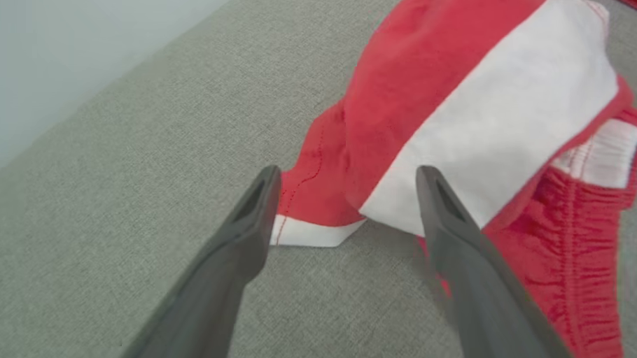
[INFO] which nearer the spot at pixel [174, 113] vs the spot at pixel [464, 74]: the spot at pixel [464, 74]
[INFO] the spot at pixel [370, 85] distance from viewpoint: 11.7 cm
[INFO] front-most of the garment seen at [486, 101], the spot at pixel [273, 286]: the garment seen at [486, 101]
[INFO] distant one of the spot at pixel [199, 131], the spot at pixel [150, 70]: the spot at pixel [150, 70]
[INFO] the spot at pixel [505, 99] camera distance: 10.0 cm
